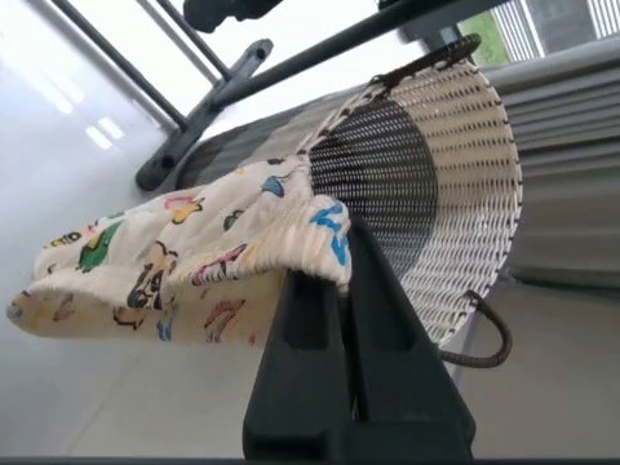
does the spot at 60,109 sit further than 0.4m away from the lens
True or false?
True.
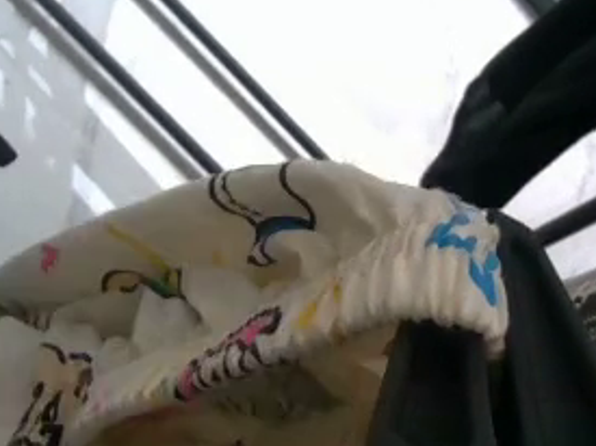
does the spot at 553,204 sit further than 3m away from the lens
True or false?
False.
